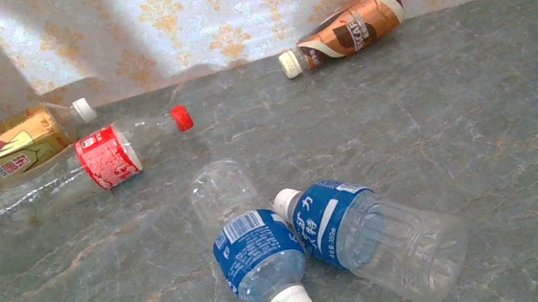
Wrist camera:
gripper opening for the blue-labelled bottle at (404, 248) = 0.058 meters
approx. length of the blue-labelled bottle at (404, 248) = 0.160 meters
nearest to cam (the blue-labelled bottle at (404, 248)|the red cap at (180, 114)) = The blue-labelled bottle
